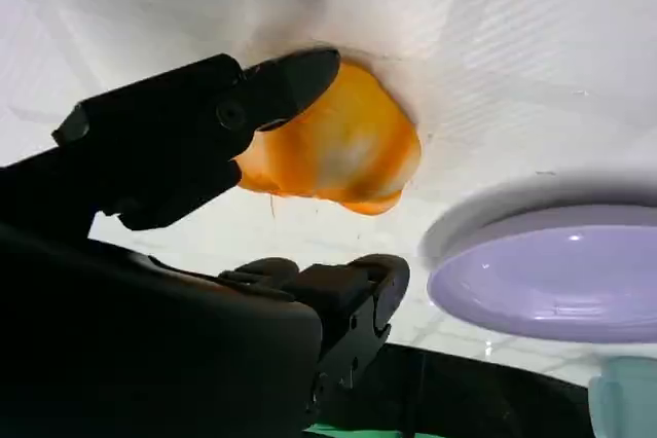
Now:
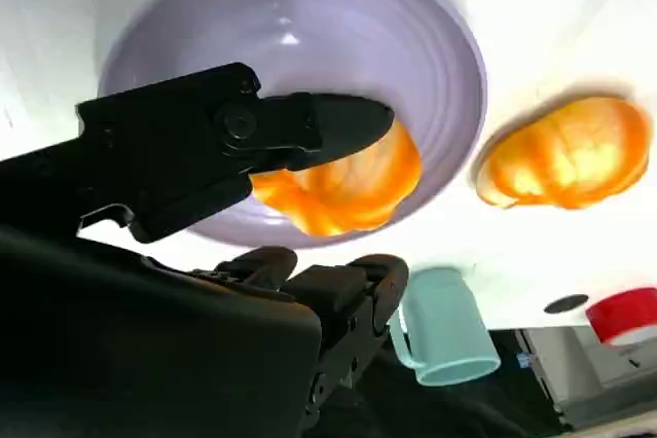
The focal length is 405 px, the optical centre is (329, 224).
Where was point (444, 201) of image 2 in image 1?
out of view
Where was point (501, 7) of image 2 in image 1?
out of view
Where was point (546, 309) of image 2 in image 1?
out of view
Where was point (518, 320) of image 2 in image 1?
out of view
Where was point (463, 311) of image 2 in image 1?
out of view
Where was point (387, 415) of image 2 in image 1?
out of view
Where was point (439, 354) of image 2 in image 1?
out of view
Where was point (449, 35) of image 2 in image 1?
out of view
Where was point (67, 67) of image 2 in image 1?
[414, 222]
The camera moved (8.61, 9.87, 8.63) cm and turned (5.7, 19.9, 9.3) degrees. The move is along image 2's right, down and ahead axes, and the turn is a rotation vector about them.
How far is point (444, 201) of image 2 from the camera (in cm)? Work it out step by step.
Match in image 1: out of view, so can't triangulate
Depth by eye ~ 31.6 cm
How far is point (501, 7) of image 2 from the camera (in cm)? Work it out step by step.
Match in image 1: out of view, so can't triangulate
Depth by eye ~ 19.5 cm
